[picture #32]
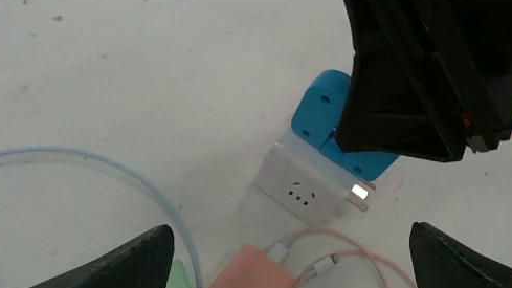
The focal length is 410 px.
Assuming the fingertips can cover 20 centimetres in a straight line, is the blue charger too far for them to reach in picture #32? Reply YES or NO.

NO

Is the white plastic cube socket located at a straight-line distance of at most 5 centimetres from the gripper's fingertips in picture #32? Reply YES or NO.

NO

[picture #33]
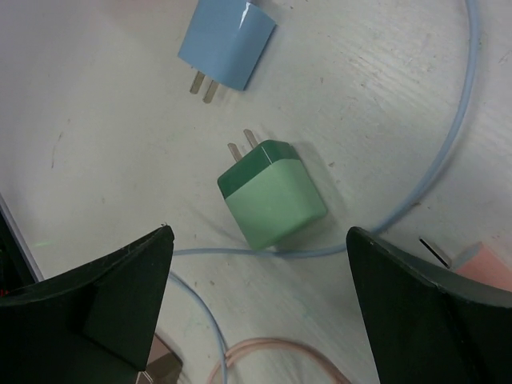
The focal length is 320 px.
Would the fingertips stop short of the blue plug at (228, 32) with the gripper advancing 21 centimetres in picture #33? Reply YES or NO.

NO

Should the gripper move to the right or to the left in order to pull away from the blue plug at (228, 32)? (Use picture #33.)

right

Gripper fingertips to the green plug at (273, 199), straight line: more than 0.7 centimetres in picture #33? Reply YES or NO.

YES

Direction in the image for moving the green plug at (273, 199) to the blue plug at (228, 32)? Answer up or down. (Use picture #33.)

up

